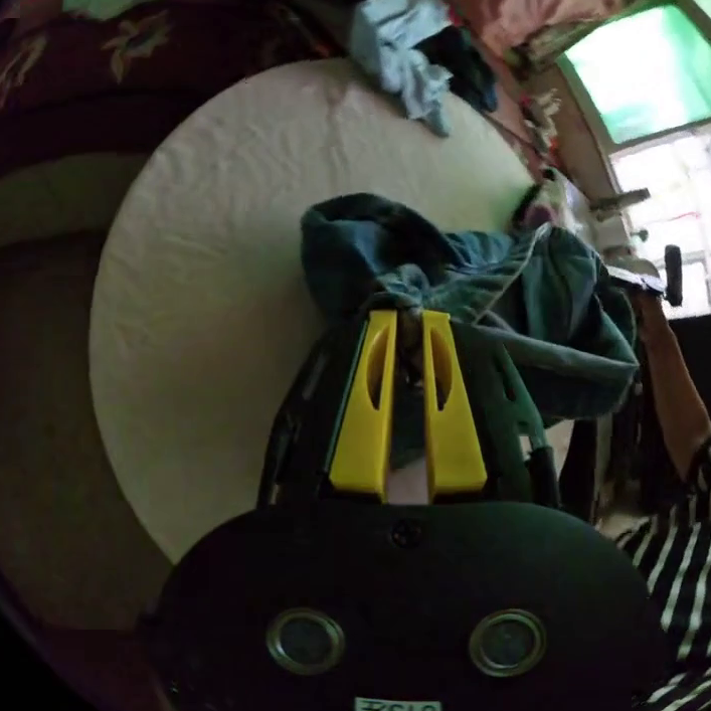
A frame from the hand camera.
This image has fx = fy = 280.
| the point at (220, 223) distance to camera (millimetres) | 223 |
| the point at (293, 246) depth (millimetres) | 258 |
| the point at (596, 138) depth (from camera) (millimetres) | 803 |
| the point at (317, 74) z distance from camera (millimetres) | 259 |
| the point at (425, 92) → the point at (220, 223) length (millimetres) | 387 |
